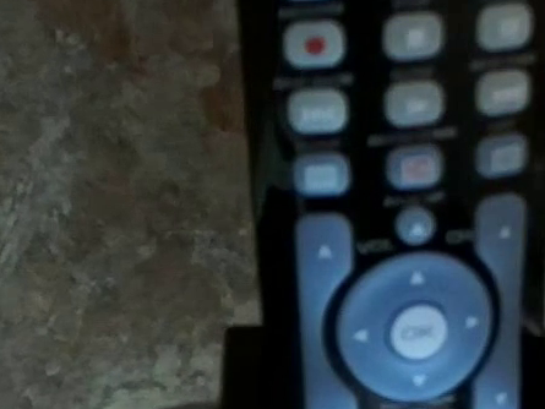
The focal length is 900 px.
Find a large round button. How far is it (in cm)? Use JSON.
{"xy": [414, 317], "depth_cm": 14.6}
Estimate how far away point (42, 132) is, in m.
0.200
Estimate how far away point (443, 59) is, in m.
0.133
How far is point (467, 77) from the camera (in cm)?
13.5
